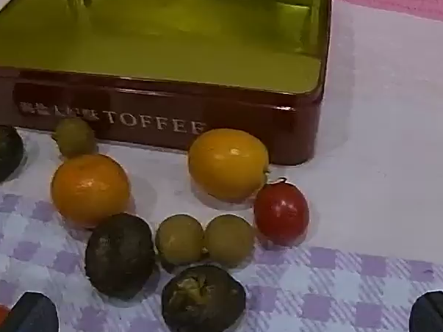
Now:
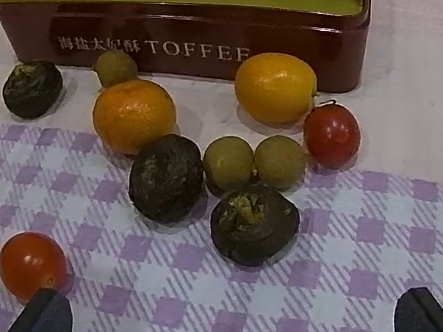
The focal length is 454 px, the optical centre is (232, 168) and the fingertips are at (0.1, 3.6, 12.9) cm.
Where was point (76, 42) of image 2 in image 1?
[37, 108]
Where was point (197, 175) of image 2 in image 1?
[148, 255]
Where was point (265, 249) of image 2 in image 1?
[212, 328]
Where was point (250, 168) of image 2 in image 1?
[200, 247]
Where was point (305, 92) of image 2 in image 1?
[256, 169]
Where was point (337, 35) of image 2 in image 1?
[290, 112]
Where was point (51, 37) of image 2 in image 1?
[14, 100]
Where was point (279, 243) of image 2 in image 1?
[226, 322]
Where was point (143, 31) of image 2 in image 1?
[102, 101]
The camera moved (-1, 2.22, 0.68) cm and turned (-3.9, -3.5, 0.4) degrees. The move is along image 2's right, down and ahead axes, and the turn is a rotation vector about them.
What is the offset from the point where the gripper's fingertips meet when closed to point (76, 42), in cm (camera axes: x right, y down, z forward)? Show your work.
Match in image 1: (37, 108)
Lens distortion: too large to triangulate
Estimated depth ≈ 25.9 cm
Right of the camera ≈ -9.5 cm
Down from the camera ≈ -7.7 cm
From the fingertips = (right, down, depth) - fingertips = (-9.5, -7.7, 25.9) - (0.1, 3.6, 12.9) = (-9.6, -11.3, 13.0) cm
Would the fingertips close on that exact spot? no
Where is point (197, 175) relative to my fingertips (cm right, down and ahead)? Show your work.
Match in image 1: (148, 255)
Lens distortion: small
Corrected for the turn = (148, 255) rotated by (3.9, 3.5, -0.4) degrees = (178, 223)
Shift in y = 223 - 175 = 48 px
Pixels from centre = 223 - 168 = 55 px
Depth = (focal length × move down - pixels from centre × move ahead) / shift = (454 × 2.22 - 55 × 0.68) / 48 = (1007.88 - 37.4) / 48 = 970.48 / 48 = 20.2 cm
Right of the camera = (x - centre x) × depth / focal length = (197 - 232) × 20.2 / 454 = -1.6 cm
Down from the camera = (y - centre y) × depth / focal length = (175 - 168) × 20.2 / 454 = 0.3 cm
From the fingertips = (right, down, depth) - fingertips = (-1.6, 0.3, 20.2) - (0.1, 3.6, 12.9) = (-1.7, -3.3, 7.3) cm
Would the fingertips close on that exact spot? no
